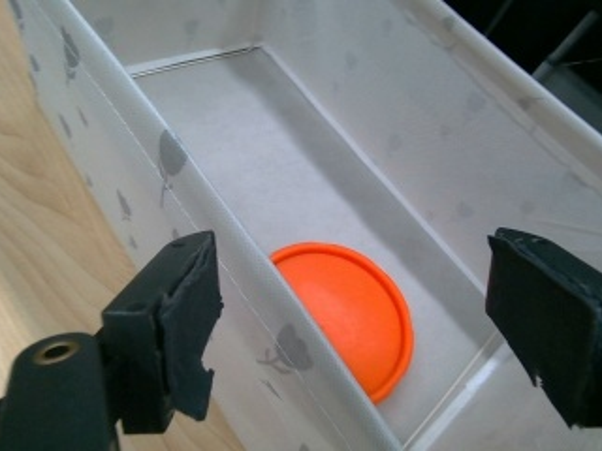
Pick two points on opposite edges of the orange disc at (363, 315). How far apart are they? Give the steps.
Actual span ~ 13.7 cm
Endpoints: (312, 243), (405, 373)
Span in the image = sqrt((405 - 312)**2 + (373 - 243)**2) = 160 px
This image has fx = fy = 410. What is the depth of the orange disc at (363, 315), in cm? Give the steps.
Depth = focal length * actual span / span in the image = 410 * 13.7 / 160 = 35.1 cm
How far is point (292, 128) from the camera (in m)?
0.465
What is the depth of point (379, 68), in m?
0.416
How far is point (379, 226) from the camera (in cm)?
43.2
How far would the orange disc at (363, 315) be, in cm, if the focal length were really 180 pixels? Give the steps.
Depth = focal length * actual span / span in the image = 180 * 13.7 / 160 = 15.4 cm
